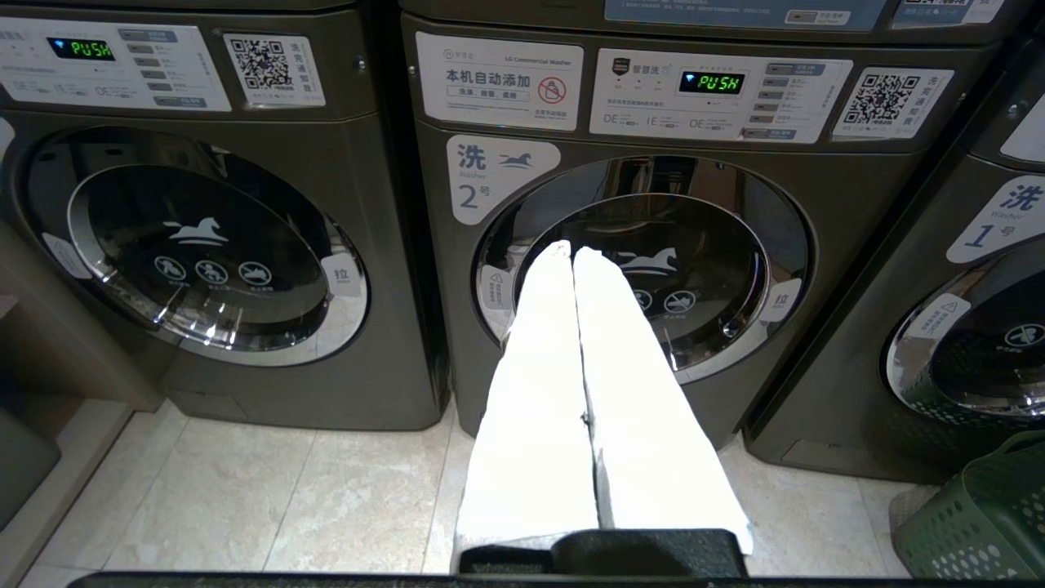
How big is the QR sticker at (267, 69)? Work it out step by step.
True span ≈ 9.4 cm
Edge pixels: (236, 70), (315, 69)
Span in the image = sqrt((315 - 236)^2 + (70 - 69)^2) = 79 px
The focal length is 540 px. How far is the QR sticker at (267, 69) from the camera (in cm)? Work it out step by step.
Distance = focal length * true span / span in the image = 540 * 9.4 / 79 = 64.3 cm
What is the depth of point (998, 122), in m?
0.633
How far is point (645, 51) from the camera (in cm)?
58.0
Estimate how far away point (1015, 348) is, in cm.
88.4
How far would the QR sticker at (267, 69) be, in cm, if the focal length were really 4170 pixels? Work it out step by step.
Distance = focal length * true span / span in the image = 4170 * 9.4 / 79 = 496.2 cm
